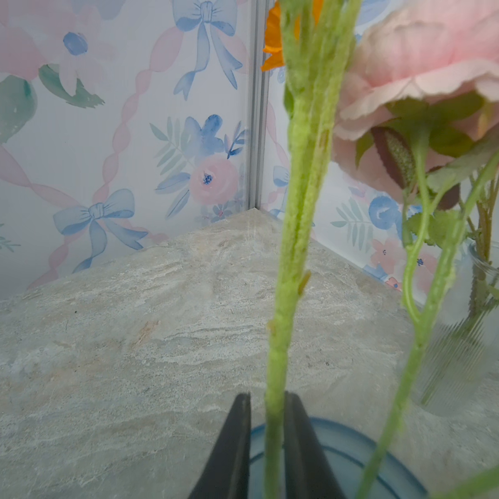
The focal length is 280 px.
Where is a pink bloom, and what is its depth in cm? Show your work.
Location: (214, 177)
Edge pixels: (214, 156), (214, 204)
Size in the image = 204 - 156 = 48 px
Real size ≈ 11.3 cm
Depth = focal length × real size / size in the image = 280 × 11.3 / 48 = 65.9 cm
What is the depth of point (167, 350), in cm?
39.7
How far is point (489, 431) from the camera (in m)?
0.343
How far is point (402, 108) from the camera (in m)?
0.095
